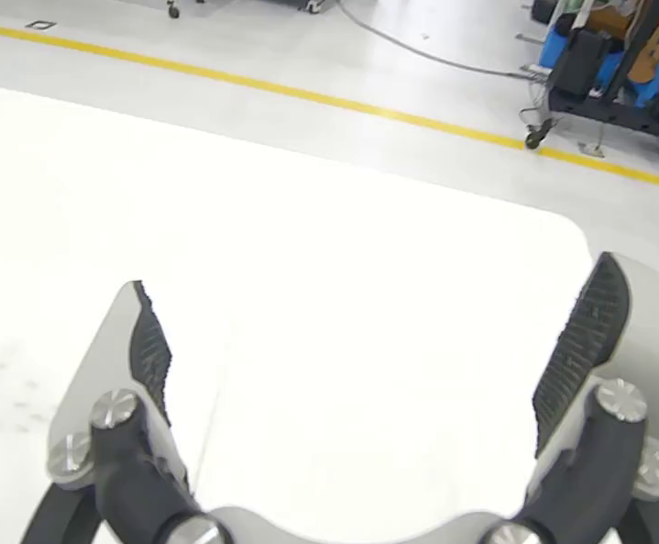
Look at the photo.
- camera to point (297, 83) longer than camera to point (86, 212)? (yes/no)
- yes
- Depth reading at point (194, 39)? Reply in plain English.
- The camera sees point (194, 39) at a depth of 250 centimeters.
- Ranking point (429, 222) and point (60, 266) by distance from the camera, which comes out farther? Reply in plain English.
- Comparing point (60, 266) and point (429, 222), the more distant object is point (429, 222).
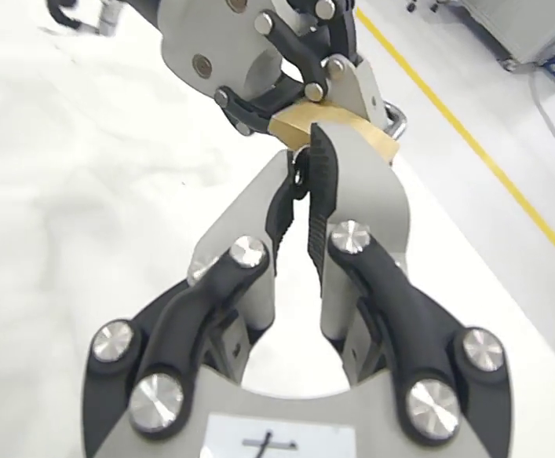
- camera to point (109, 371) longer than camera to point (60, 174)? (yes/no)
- no
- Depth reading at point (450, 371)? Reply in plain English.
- The camera sees point (450, 371) at a depth of 7 centimeters.
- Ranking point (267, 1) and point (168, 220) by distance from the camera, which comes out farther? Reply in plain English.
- Comparing point (168, 220) and point (267, 1), the more distant object is point (168, 220).
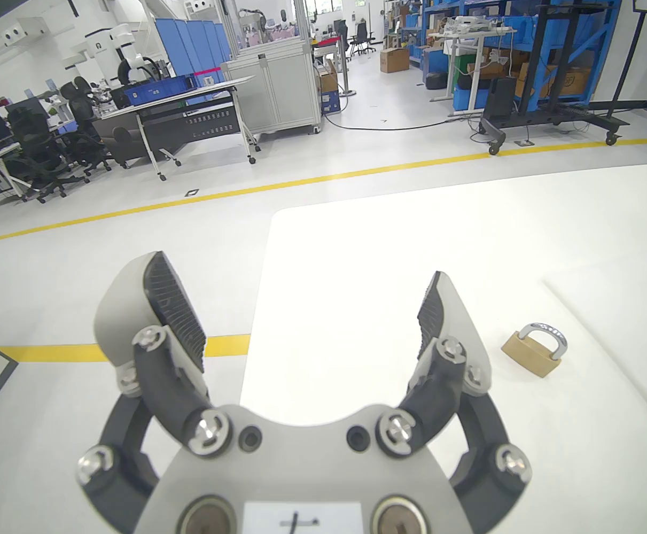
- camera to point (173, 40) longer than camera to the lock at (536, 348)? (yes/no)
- yes
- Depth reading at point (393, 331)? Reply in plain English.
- The camera sees point (393, 331) at a depth of 31 centimeters.
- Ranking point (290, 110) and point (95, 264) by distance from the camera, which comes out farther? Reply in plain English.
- Comparing point (95, 264) and point (290, 110), the more distant object is point (290, 110).
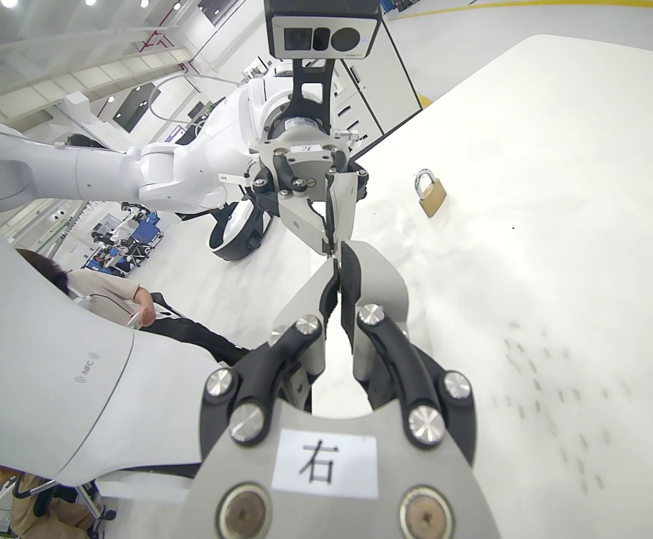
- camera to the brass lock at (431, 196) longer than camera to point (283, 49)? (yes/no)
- yes
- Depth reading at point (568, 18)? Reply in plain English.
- The camera sees point (568, 18) at a depth of 160 centimeters.
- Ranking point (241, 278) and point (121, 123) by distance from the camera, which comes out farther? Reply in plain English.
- Comparing point (121, 123) and point (241, 278), the more distant object is point (121, 123).
